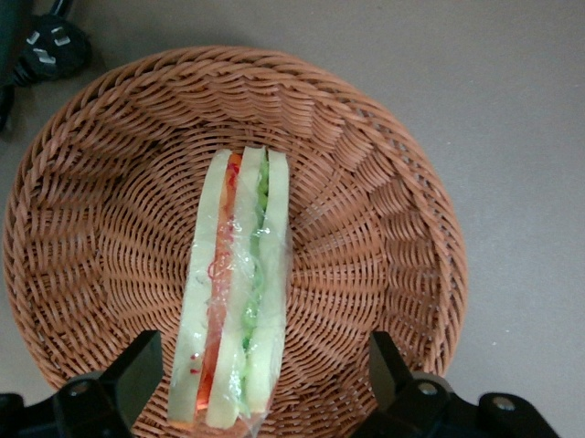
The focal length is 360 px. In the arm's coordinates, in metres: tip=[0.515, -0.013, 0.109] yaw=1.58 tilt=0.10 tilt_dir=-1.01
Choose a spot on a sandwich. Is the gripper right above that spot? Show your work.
Sandwich: at (237, 292)
Going straight down, the gripper lands at: (269, 333)
Offset right in the image ~ -0.017 m
Offset up in the image ~ 0.018 m
Image right, in the arm's axes = (cos(yaw), sin(yaw)) = (cos(1.58), sin(1.58)) = (-0.009, 1.000)
Image up, in the arm's axes = (-sin(yaw), cos(yaw)) = (-1.000, -0.009)
Move = offset right * image right + offset up * image up = -0.017 * (-0.009, 1.000) + 0.018 * (-1.000, -0.009) = (-0.018, -0.017) m
New position = tip + move = (0.515, -0.013) + (-0.018, -0.017) = (0.497, -0.030) m
Distance to move = sqrt((-0.018)**2 + (-0.017)**2) = 0.025 m
Lined up (within 0.02 m)? 0.025 >= 0.02, so no
